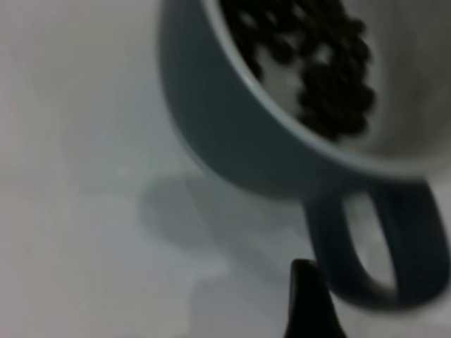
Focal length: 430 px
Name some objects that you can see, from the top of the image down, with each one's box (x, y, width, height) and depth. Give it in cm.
coffee bean: [275, 10, 24, 23], 18.5 cm
coffee bean: [324, 12, 23, 18], 18.9 cm
coffee bean: [299, 17, 28, 20], 18.7 cm
coffee bean: [346, 19, 20, 17], 19.0 cm
coffee bean: [230, 26, 27, 32], 18.2 cm
coffee bean: [321, 27, 22, 24], 18.8 cm
coffee bean: [297, 35, 24, 23], 18.7 cm
coffee bean: [267, 37, 28, 27], 18.5 cm
coffee bean: [350, 38, 21, 25], 19.0 cm
coffee bean: [245, 58, 19, 23], 18.2 cm
coffee bean: [302, 64, 29, 28], 18.7 cm
coffee bean: [354, 84, 22, 28], 19.0 cm
coffee bean: [298, 91, 23, 17], 18.6 cm
coffee bean: [299, 114, 39, 27], 18.6 cm

